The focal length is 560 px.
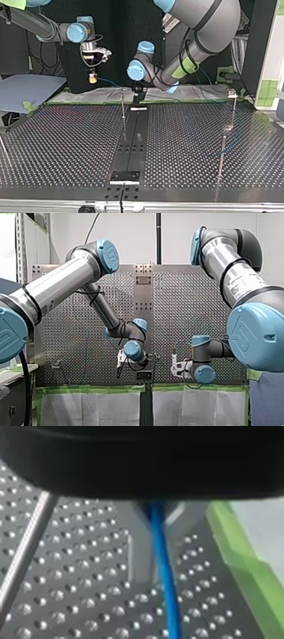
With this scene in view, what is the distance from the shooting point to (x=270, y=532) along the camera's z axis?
0.580 metres

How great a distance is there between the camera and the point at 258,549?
1.727ft

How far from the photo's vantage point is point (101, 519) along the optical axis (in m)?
0.434

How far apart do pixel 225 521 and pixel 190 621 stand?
0.192 m

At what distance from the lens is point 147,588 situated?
0.380 metres

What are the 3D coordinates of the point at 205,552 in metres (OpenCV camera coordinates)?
(0.052, 0.017, 0.466)

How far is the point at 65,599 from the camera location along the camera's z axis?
1.080 ft

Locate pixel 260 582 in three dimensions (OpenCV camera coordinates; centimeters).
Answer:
(9.7, 4.1, 46.5)

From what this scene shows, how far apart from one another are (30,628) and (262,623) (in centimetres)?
18.6

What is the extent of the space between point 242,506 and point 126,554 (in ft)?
0.784

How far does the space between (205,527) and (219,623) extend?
14.3 centimetres

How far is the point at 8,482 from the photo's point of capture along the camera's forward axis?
41.8cm

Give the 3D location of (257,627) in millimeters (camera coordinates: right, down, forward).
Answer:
(81, 67, 402)

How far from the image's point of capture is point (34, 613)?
1.004ft

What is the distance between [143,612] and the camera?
0.355 m

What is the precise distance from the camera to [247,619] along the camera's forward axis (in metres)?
0.405

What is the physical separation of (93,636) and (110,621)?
0.82 inches
